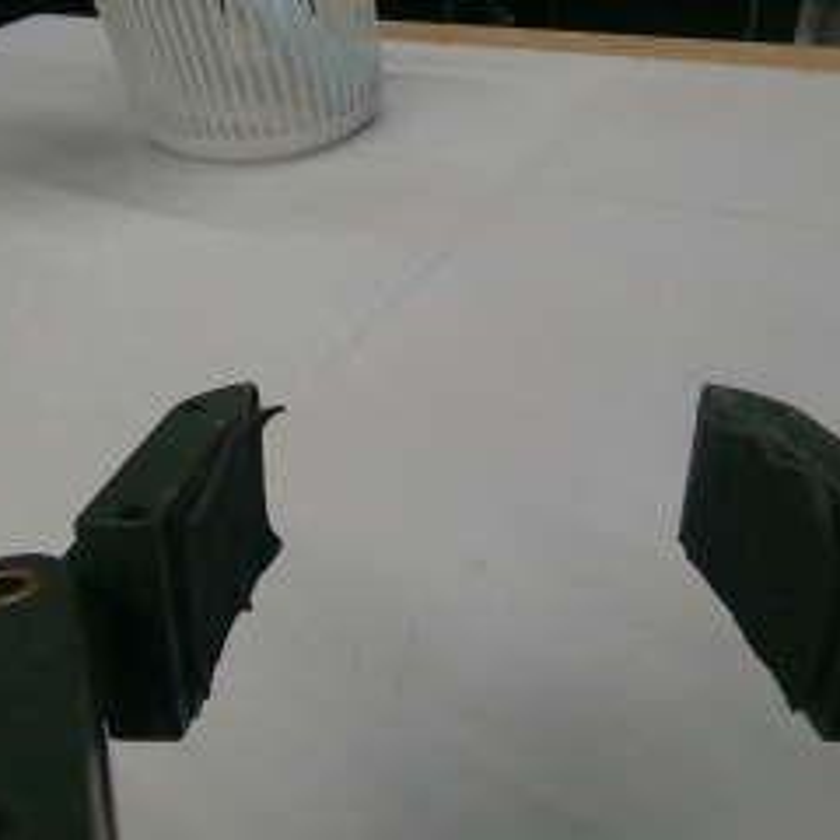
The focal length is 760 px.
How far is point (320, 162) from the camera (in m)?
0.34
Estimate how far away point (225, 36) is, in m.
0.30
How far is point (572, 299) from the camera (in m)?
0.24
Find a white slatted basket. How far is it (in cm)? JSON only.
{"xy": [243, 71], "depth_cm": 31.1}
